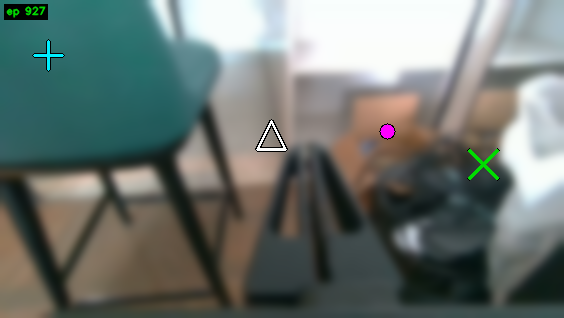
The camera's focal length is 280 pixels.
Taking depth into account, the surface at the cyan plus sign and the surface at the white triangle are one hundred twenty centimetres apart.
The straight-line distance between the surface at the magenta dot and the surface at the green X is forty centimetres.
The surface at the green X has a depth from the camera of seventy-two centimetres.
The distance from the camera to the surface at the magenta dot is one hundred eight centimetres.
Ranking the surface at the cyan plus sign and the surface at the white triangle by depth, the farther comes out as the surface at the white triangle.
